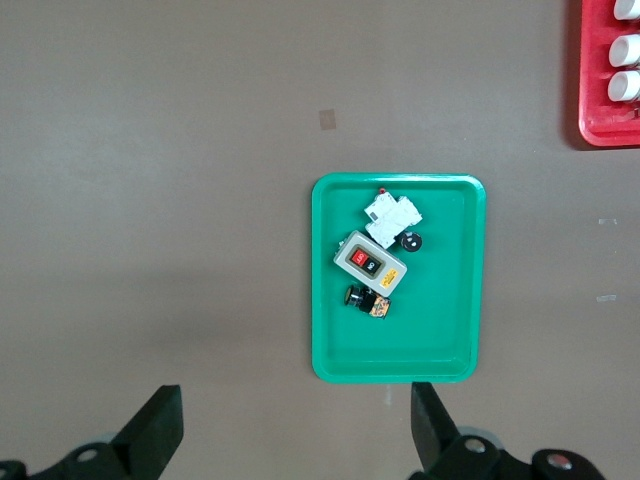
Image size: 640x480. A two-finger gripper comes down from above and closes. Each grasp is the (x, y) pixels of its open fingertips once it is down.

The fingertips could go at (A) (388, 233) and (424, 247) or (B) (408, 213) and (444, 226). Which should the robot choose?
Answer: A

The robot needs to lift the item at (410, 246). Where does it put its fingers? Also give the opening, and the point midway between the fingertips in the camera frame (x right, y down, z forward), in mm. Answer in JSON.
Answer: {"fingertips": [[388, 226], [424, 253]], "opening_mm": 70, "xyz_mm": [129, -7, 596]}

